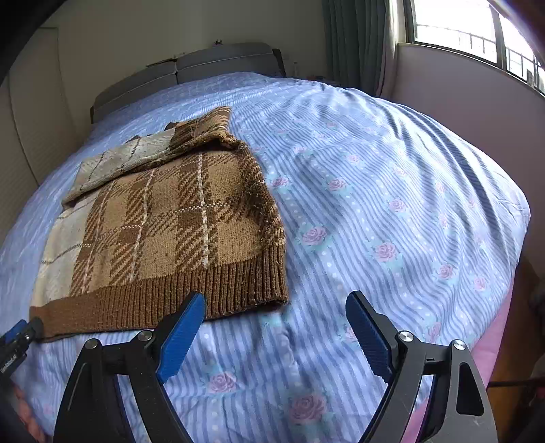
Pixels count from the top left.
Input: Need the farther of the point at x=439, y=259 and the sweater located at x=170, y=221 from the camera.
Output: Probably the sweater located at x=170, y=221.
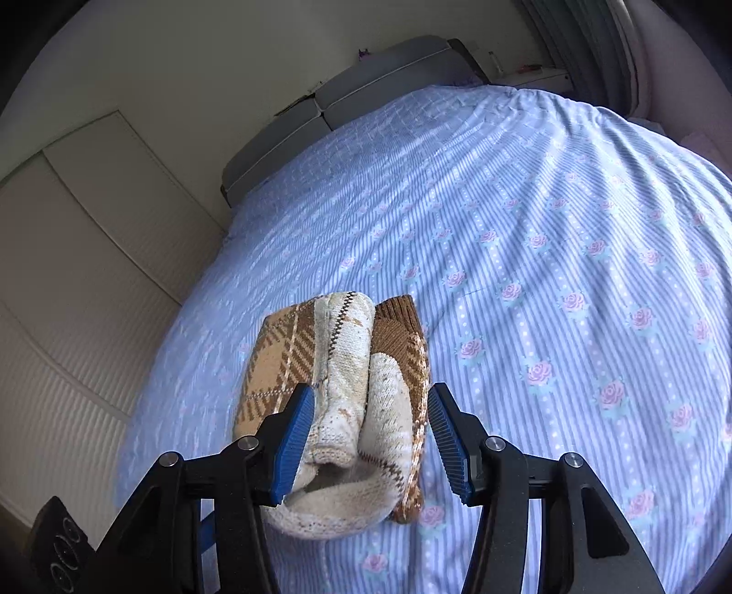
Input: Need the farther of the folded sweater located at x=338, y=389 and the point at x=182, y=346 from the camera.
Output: Probably the point at x=182, y=346.
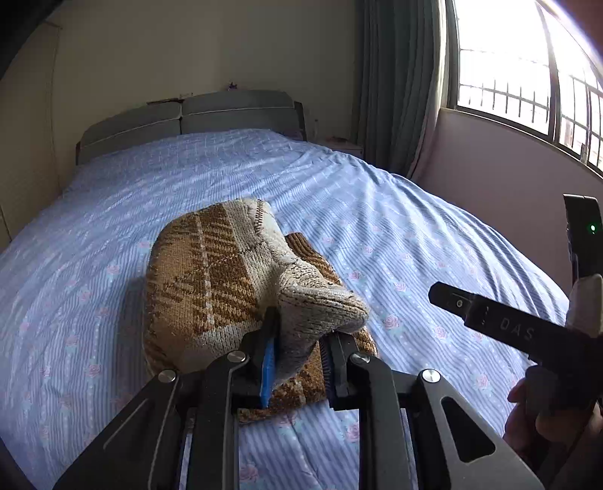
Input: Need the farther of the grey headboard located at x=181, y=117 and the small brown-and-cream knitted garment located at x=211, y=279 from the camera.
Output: Probably the grey headboard.
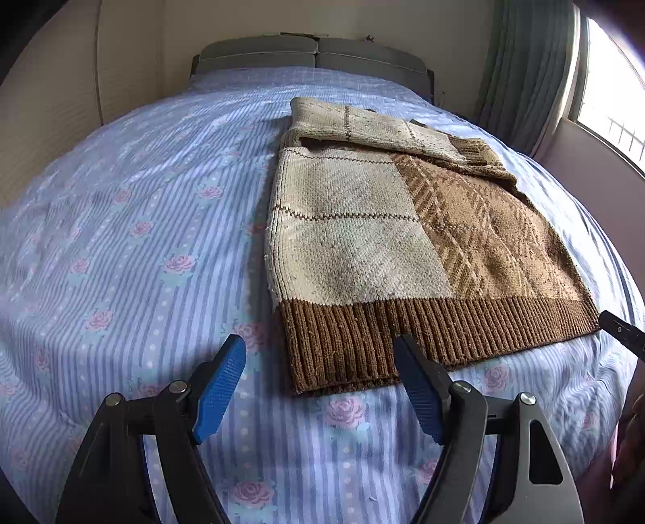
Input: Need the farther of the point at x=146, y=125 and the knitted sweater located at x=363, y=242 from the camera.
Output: Probably the point at x=146, y=125.
